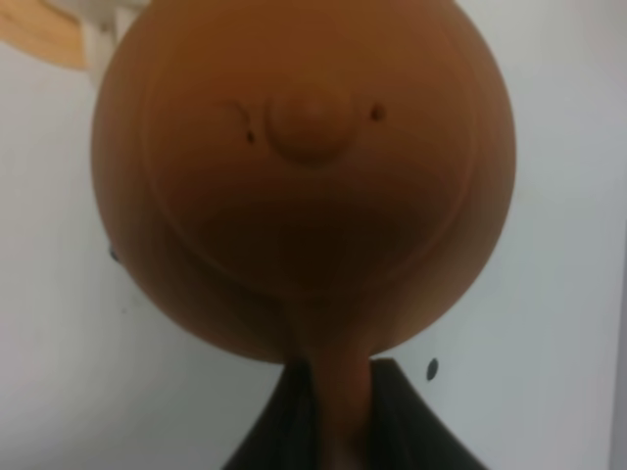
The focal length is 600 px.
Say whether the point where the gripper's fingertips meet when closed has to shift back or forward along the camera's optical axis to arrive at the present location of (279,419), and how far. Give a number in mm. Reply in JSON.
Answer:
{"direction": "back", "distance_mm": 28}

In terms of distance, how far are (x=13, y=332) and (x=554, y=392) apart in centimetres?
30.4

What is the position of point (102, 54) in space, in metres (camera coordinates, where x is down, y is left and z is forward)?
(-0.047, 0.054, 0.153)

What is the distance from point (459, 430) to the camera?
30.0 centimetres

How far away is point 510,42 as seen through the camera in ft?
0.948

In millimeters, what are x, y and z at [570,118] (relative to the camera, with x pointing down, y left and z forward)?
(-65, -140, 332)

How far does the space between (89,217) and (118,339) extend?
0.123 ft

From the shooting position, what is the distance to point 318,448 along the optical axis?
10.2 cm

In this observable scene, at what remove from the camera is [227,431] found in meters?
0.208

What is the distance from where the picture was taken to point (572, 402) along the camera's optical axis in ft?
1.230

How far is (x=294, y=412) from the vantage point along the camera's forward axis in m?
0.094

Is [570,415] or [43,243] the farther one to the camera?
[570,415]

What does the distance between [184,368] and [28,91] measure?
95 mm

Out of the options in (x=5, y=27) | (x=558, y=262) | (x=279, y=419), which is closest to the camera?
(x=279, y=419)

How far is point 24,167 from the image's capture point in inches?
6.19

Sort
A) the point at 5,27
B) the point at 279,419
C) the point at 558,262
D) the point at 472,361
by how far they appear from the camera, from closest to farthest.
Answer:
1. the point at 279,419
2. the point at 5,27
3. the point at 472,361
4. the point at 558,262

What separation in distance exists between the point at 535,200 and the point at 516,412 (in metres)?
0.118

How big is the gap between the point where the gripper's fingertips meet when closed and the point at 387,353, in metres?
0.142

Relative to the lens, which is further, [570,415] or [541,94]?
[570,415]

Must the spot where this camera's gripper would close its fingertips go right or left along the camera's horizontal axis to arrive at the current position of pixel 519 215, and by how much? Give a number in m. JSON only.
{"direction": "right", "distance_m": 0.104}

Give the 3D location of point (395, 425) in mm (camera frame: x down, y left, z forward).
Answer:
(28, -12, 90)

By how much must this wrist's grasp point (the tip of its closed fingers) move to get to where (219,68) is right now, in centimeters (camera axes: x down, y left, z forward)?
(-7.0, 2.5, 2.3)

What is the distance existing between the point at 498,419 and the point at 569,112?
6.75 inches

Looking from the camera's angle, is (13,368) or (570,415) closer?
(13,368)

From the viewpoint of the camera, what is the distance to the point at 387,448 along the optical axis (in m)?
0.091

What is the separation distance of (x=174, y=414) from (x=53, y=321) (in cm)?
5.2

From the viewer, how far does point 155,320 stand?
18.6 centimetres
